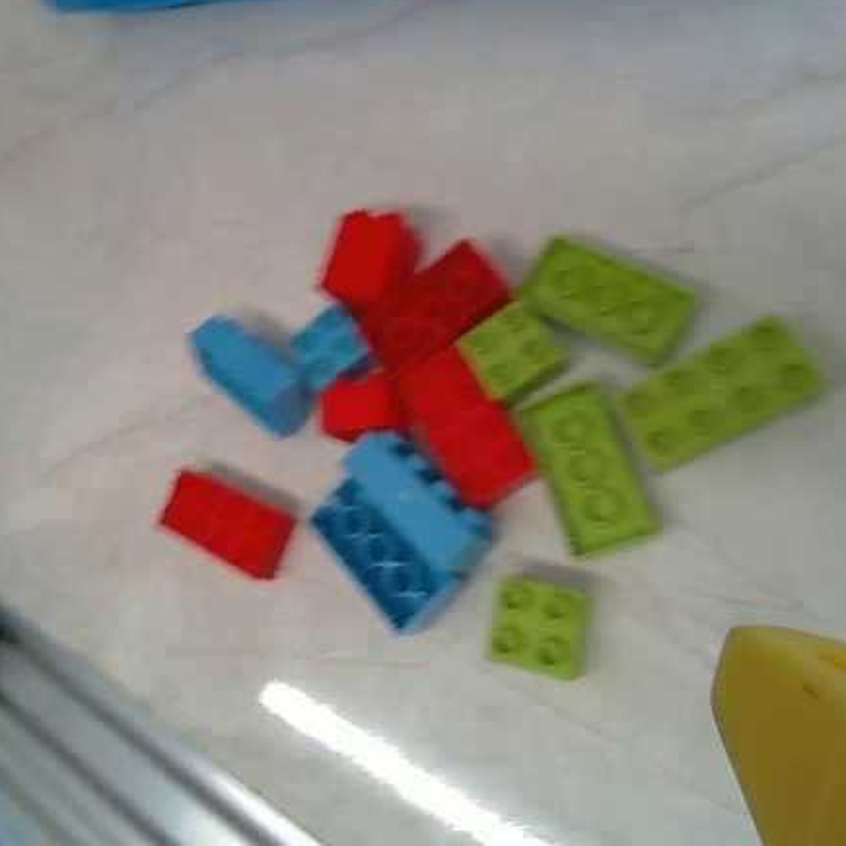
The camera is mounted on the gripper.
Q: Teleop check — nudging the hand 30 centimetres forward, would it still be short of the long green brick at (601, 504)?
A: No
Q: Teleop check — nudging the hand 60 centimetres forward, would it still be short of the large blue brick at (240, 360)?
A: No
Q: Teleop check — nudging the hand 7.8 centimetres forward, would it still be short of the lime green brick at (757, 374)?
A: Yes
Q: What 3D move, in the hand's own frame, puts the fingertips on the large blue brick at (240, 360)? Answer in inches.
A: In the end effector's own frame, reaching the large blue brick at (240, 360) takes a move of 1.7 inches left, 3.0 inches down and 10.1 inches forward.
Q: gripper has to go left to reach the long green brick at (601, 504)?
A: No
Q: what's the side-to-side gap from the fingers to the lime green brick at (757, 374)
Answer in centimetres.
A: It comes to 14.7 centimetres right.
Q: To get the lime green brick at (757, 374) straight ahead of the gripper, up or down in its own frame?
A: Move down.
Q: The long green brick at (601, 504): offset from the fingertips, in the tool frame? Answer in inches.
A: Shift 4.0 inches right, 3.8 inches down and 6.7 inches forward.
